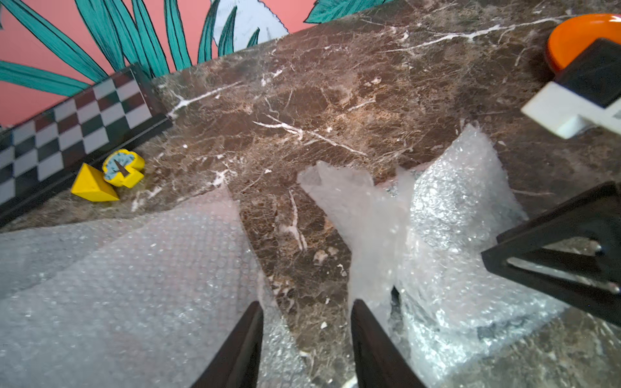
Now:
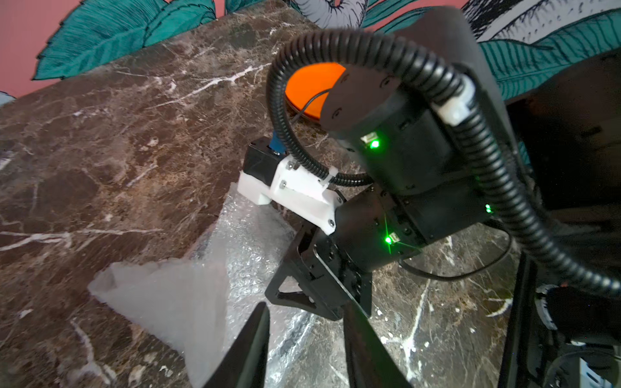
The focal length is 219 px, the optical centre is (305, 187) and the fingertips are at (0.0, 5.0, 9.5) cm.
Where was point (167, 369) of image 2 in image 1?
[342, 269]
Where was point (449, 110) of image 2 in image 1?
out of view
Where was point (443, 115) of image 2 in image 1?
out of view
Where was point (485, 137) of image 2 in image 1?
out of view
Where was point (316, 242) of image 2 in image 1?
out of view
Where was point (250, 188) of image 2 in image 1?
[556, 106]
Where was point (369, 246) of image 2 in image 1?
out of view
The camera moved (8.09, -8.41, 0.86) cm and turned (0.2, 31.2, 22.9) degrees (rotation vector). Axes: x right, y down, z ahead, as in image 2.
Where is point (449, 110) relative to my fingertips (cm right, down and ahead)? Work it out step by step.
In image 1: out of view, so can't triangulate
Depth: about 7.6 cm
Right of the camera: about 5.0 cm
Down from the camera: about -2.5 cm
From the fingertips = (right, down, depth) - fingertips = (5.0, -2.5, 7.6) - (0.0, 5.0, 9.5) = (5.0, -7.5, -1.9) cm
Is that point where the fingertips would close? no
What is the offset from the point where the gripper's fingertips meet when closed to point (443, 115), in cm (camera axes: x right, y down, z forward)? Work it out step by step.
In image 1: out of view, so can't triangulate
Depth: about 7.8 cm
Right of the camera: about 5.0 cm
Down from the camera: about -2.4 cm
From the fingertips = (right, down, depth) - fingertips = (5.0, -2.4, 7.8) - (0.0, 5.0, 9.5) = (5.0, -7.4, -1.7) cm
Is that point where the fingertips would close? no
